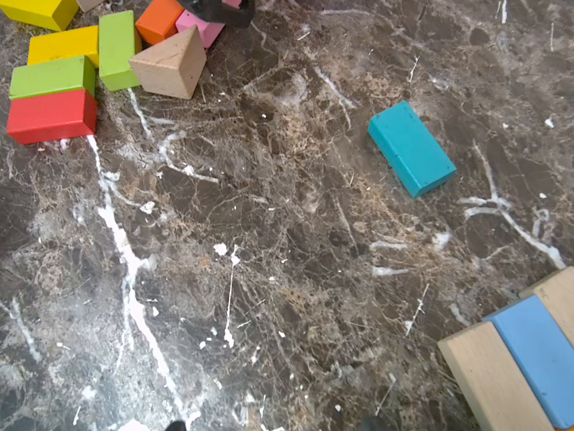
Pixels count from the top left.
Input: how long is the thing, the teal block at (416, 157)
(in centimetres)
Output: It's about 6.2cm long.
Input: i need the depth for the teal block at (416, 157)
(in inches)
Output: It's about 8.2in away.
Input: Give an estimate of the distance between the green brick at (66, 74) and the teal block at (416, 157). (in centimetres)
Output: They're about 27.2cm apart.
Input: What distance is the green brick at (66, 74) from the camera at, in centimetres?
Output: Depth: 24.4cm.
